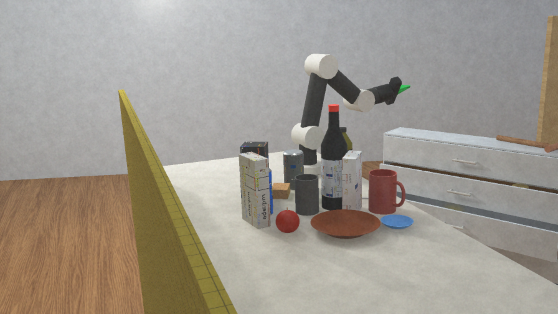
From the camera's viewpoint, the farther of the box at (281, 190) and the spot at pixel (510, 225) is the spot at pixel (510, 225).
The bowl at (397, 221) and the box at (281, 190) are 38 centimeters apart.
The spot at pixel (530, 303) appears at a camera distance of 97 centimeters.
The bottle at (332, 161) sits 144 centimeters from the camera.
